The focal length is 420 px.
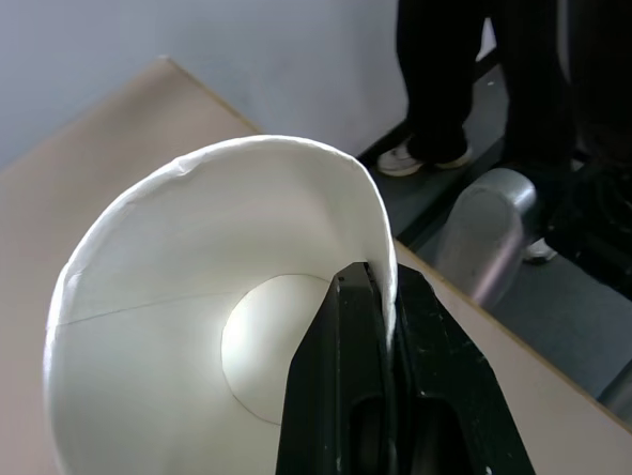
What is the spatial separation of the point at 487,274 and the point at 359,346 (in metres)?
0.482

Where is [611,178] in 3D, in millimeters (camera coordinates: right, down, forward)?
(246, -50, 343)

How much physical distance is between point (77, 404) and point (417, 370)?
6.6 centimetres

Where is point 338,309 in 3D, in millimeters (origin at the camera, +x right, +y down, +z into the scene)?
(4, 12, 69)

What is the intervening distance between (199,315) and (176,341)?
0.037ft

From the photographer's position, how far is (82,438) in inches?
3.15

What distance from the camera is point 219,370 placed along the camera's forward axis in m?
0.131

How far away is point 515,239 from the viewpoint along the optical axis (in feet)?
1.481

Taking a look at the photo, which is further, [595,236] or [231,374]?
[595,236]

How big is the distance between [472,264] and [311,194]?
17.71 inches

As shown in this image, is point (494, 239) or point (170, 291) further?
point (494, 239)

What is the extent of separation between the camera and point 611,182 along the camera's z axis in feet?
1.132

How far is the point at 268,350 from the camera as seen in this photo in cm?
13.5

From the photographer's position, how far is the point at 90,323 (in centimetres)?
8.8

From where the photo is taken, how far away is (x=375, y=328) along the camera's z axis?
66mm

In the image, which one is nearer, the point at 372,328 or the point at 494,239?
the point at 372,328

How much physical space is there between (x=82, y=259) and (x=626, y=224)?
41.4 centimetres

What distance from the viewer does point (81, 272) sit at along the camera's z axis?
0.082 m

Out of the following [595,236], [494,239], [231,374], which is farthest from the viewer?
[494,239]

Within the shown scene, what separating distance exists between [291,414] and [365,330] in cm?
1.7

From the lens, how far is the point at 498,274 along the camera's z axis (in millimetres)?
499

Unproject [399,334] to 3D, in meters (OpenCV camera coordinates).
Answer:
(0.013, 0.016, 0.067)

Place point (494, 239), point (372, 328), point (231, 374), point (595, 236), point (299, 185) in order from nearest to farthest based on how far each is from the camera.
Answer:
point (372, 328), point (299, 185), point (231, 374), point (595, 236), point (494, 239)
